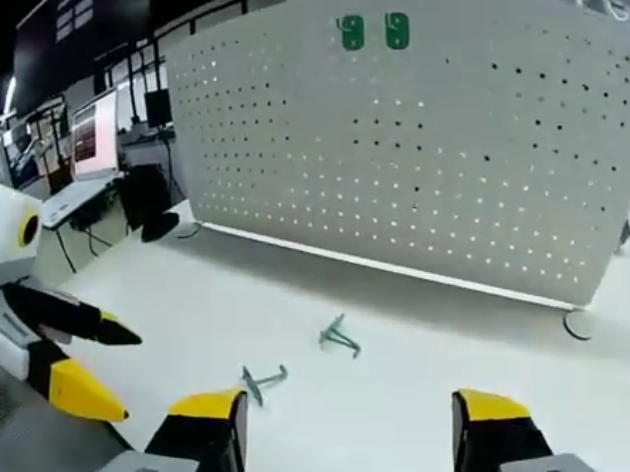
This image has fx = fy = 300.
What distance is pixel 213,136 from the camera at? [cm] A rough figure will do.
Roughly 47 centimeters from the viewpoint.
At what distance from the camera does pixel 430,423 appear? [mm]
Roughly 213 millimeters.
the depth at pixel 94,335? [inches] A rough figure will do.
Close to 8 inches.
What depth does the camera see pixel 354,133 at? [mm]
About 348 millimeters from the camera.
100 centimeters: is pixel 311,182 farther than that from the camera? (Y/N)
N
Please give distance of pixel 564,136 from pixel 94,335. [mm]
About 493 millimeters.
